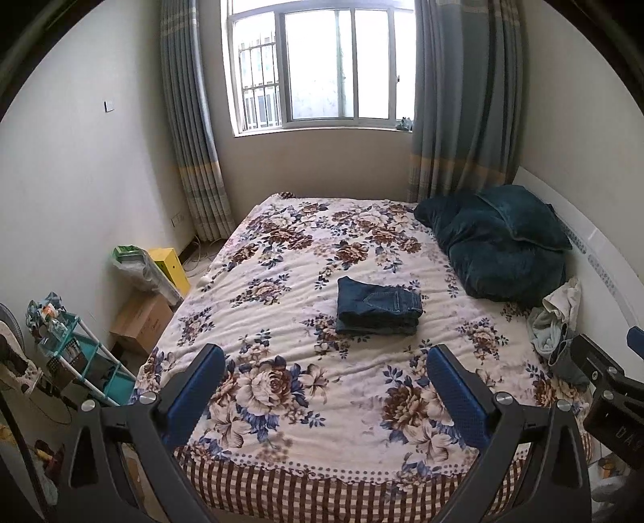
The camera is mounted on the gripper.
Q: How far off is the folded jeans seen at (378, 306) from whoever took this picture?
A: 773 mm
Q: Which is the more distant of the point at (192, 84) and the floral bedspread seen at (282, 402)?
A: the point at (192, 84)
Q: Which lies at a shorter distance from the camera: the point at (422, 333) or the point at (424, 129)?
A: the point at (422, 333)
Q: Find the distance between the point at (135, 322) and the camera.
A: 1163 mm
